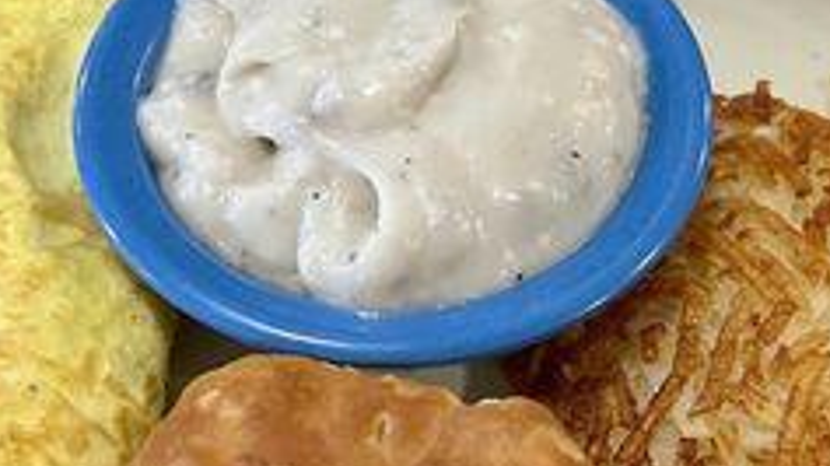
[request] From where this photo was taken, how far away is the blue bowl? Report lengths in cm. Tell me briefly.
[reply] The blue bowl lies at roughly 43.7 centimetres from the camera.
